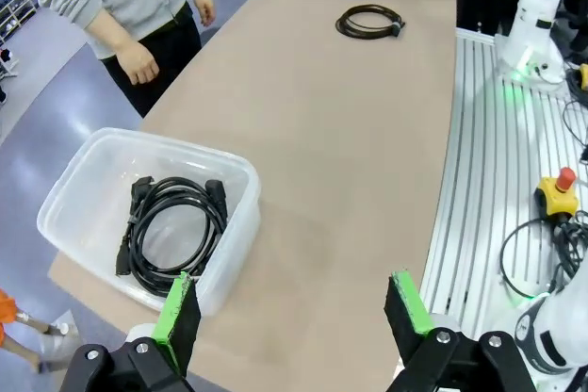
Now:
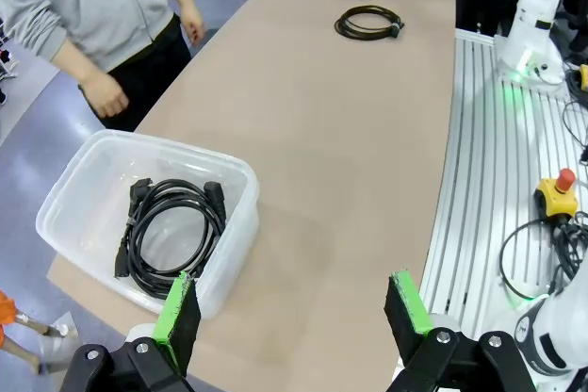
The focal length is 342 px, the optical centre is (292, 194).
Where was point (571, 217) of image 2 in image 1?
[571, 216]
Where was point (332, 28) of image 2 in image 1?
[333, 27]
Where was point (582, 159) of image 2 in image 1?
[583, 158]
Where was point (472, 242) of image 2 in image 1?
[473, 241]
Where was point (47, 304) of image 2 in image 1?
[48, 303]
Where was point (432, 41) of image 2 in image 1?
[432, 41]
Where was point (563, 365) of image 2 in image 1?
[563, 363]
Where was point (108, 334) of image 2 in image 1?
[109, 334]
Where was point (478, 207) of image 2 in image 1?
[478, 206]
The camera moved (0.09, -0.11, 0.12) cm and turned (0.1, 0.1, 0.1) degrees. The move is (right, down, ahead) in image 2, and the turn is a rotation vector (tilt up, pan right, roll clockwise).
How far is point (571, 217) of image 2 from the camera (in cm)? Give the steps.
Match in image 1: (571, 216)
Lens distortion: too large to triangulate
Depth: about 53.4 cm
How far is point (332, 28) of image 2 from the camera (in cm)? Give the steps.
Match in image 1: (333, 27)
Lens distortion: too large to triangulate
Depth: about 75.9 cm
